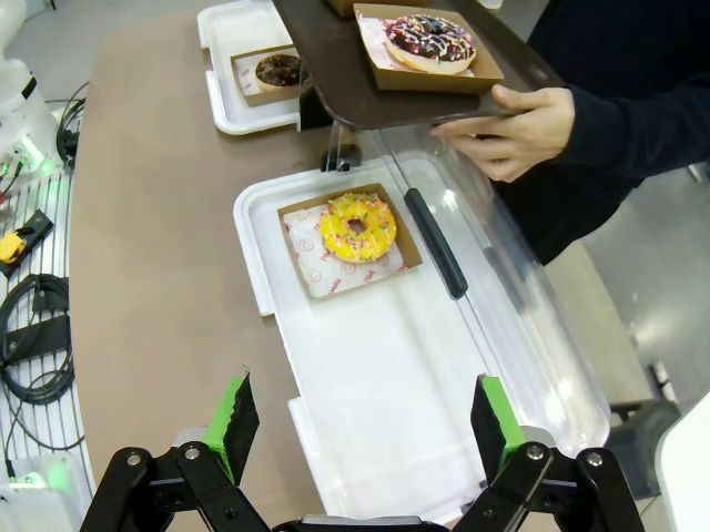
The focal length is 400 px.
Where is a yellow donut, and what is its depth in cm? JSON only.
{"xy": [358, 227], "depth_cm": 49.0}
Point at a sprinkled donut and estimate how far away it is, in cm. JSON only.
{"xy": [427, 43], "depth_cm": 33.4}
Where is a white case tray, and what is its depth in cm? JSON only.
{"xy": [240, 27], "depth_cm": 71.1}
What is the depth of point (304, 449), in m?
0.377
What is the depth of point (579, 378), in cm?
28.7
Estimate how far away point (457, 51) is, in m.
0.340
